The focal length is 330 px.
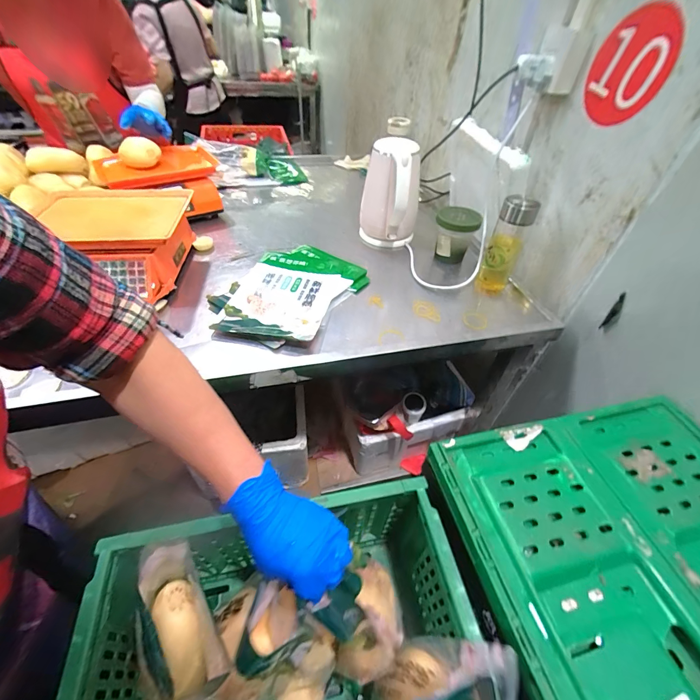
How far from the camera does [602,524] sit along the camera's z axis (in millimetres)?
381

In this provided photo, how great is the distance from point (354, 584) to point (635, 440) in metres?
0.424

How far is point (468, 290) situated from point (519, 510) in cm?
47.5

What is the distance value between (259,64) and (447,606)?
8.284 feet

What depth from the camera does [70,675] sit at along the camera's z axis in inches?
11.81

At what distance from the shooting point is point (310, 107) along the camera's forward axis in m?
2.065

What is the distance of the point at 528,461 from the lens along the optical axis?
0.438 m

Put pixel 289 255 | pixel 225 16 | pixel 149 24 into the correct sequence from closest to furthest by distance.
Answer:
1. pixel 289 255
2. pixel 149 24
3. pixel 225 16

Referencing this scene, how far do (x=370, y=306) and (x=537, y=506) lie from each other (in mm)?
451

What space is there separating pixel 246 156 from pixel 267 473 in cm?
103.0

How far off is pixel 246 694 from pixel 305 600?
0.109 m

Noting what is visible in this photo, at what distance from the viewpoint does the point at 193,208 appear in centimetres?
85.4

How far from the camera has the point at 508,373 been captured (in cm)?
77.3

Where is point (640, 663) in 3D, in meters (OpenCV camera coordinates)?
(0.264, 0.285, 0.303)

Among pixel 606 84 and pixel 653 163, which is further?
pixel 606 84

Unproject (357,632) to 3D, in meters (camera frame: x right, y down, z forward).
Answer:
(0.008, 0.289, 0.342)

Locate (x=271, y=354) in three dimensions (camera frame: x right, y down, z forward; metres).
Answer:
(-0.140, 0.008, 0.594)

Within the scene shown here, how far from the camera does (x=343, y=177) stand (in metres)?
1.163

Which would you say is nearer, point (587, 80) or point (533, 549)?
point (533, 549)

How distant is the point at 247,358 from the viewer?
60.3 cm

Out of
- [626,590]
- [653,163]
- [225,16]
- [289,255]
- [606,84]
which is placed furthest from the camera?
[225,16]

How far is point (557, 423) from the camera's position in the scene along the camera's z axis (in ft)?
1.547
